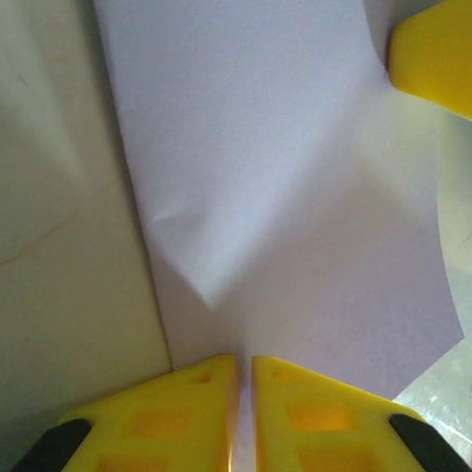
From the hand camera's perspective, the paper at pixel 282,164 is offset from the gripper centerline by 4.7 cm up.
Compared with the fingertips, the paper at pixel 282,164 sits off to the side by 0.9 cm to the right.
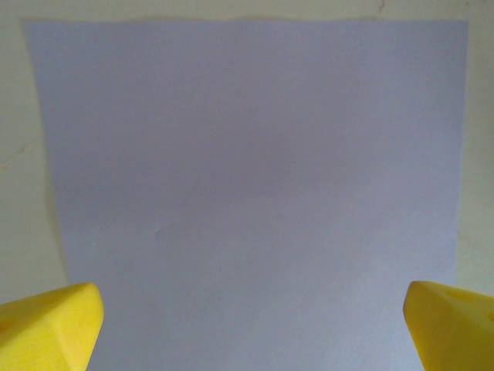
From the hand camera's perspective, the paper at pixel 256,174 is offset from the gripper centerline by 1.5 cm up.
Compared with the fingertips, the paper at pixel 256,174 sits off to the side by 0.2 cm to the right.
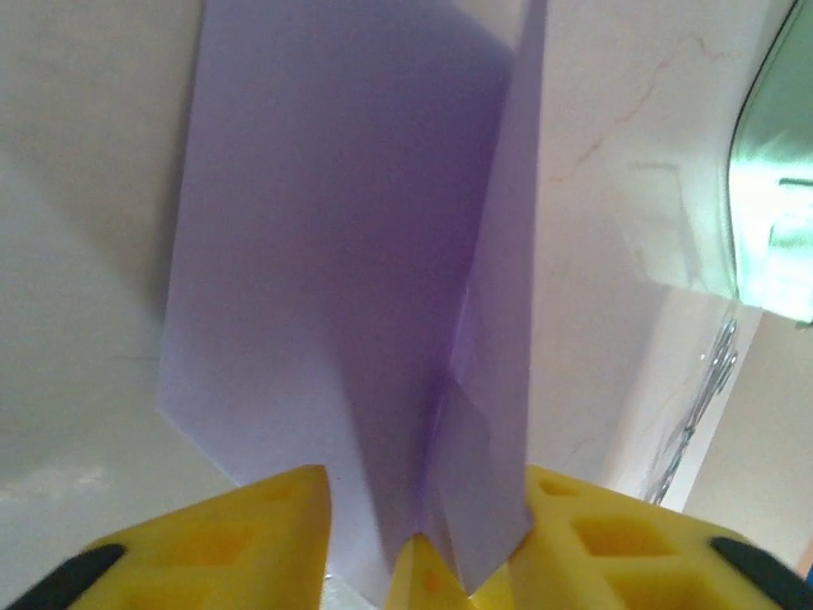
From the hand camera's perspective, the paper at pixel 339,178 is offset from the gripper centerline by 4.8 cm up.
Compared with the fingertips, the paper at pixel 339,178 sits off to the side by 1.8 cm to the left.
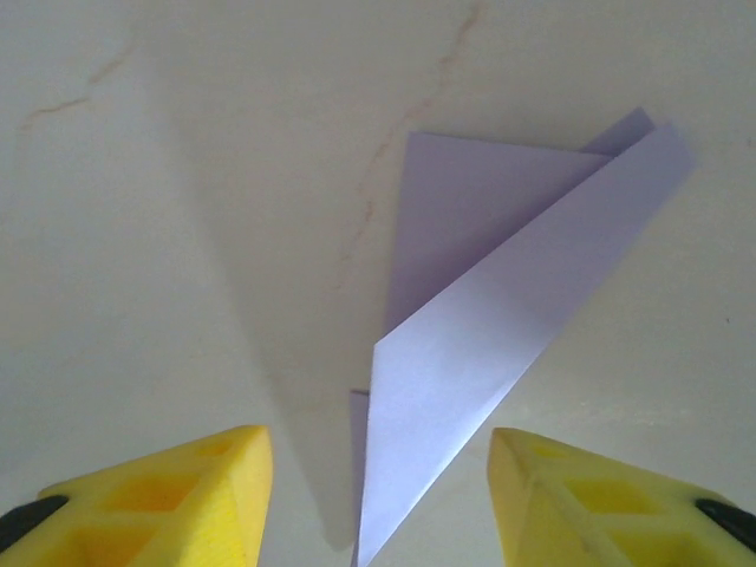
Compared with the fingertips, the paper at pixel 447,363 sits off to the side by 2.4 cm to the right.
